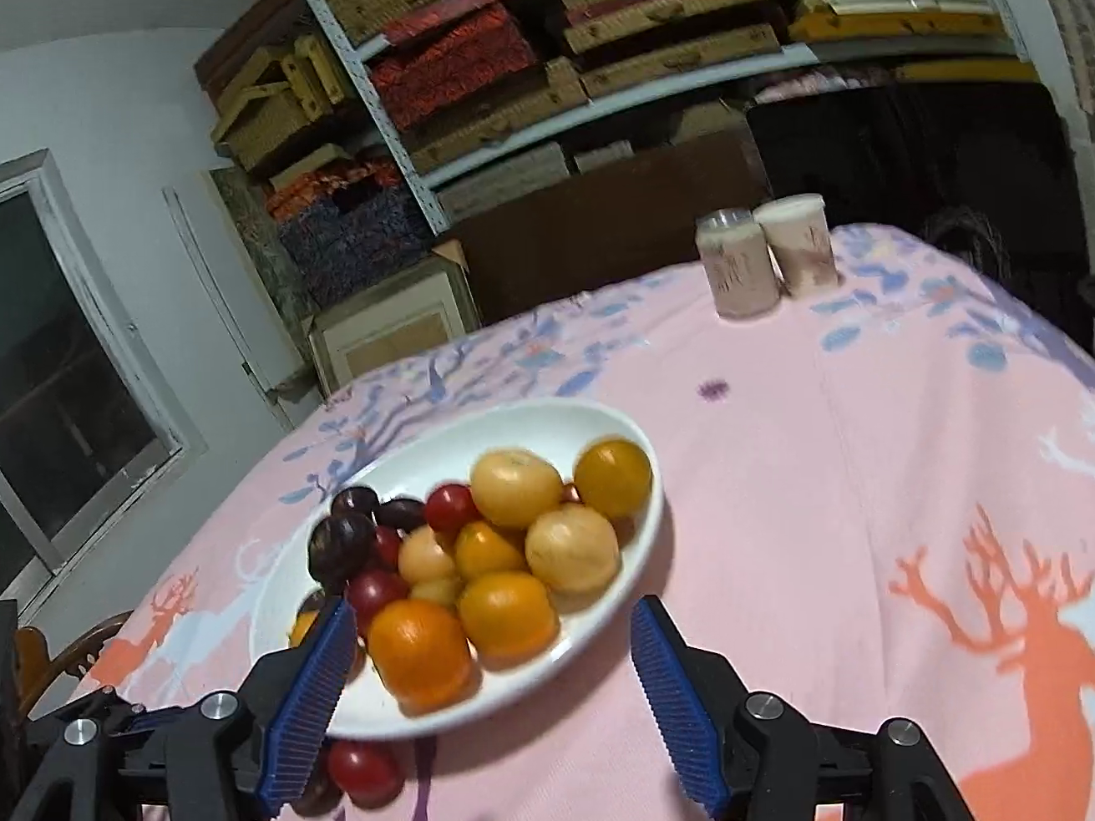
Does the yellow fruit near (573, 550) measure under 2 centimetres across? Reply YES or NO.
NO.
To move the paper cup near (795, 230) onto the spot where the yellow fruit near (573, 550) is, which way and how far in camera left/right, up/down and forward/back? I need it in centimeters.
Left: 23 centimetres; down: 24 centimetres; back: 14 centimetres.
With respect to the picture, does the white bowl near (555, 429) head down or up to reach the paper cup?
Up.
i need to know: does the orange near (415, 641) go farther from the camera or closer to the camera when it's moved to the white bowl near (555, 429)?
Farther.
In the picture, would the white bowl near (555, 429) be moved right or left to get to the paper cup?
Right.
